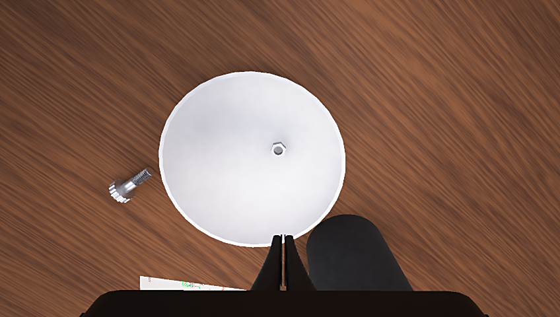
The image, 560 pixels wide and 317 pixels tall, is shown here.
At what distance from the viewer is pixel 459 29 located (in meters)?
0.238

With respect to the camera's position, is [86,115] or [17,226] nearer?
[86,115]

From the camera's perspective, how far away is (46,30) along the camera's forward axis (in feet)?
0.793

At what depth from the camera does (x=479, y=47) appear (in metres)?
0.242

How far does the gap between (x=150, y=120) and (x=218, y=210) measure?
0.108 meters

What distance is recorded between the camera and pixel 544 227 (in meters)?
0.300

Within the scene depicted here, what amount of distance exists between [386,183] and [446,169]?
59mm

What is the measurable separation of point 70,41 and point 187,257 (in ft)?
0.788

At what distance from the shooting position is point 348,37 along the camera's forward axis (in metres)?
0.241

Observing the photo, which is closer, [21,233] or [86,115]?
[86,115]

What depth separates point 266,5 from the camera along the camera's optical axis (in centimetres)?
23.4

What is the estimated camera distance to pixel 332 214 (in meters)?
0.297

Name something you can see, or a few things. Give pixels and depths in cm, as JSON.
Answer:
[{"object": "mug", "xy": [352, 257], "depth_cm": 23.3}, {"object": "bowl", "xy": [240, 162], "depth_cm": 27.5}, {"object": "bolt", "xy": [126, 188], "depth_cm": 27.1}, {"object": "nut", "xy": [279, 154], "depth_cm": 26.7}]

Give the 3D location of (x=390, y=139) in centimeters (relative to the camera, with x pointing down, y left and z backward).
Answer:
(-1.9, -10.7, -27.0)

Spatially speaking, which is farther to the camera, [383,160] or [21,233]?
[21,233]

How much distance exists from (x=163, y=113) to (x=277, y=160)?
11.7cm

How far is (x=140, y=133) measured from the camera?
270 millimetres

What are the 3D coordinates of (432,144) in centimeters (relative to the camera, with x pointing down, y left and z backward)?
(-1.3, -14.8, -27.1)
